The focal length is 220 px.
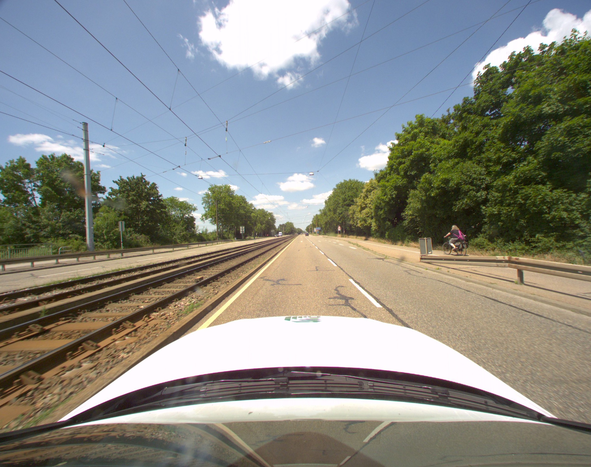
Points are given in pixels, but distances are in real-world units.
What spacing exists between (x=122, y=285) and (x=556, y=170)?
58.4 ft

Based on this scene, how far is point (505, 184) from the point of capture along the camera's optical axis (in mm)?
10170

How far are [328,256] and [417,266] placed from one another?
6.39 metres

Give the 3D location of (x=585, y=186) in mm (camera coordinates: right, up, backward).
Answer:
(10200, 1613, -7878)

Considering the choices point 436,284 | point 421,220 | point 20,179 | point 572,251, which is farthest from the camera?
point 20,179

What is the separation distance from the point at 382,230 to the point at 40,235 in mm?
35625

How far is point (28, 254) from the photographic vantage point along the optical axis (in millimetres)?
16518

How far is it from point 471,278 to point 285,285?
5823 millimetres

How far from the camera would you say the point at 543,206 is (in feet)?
29.3

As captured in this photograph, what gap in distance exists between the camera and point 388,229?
2664 centimetres

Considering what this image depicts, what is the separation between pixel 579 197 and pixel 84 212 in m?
36.4

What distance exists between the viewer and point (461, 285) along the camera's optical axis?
6470 mm

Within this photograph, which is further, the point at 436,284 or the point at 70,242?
the point at 70,242

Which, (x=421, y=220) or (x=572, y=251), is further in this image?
(x=421, y=220)

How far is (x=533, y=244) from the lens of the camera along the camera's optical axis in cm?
956

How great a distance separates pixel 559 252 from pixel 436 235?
7974mm

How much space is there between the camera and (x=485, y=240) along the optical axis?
12.0 m

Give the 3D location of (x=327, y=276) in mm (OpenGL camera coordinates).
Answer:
(1009, -1603, -8138)

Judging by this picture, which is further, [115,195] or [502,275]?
[115,195]

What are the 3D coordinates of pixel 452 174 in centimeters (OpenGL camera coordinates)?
(913, 340, -1316)

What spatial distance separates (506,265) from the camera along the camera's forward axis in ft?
20.2

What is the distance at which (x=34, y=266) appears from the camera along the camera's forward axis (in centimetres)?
1366

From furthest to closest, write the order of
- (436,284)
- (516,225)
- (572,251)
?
(516,225) → (572,251) → (436,284)
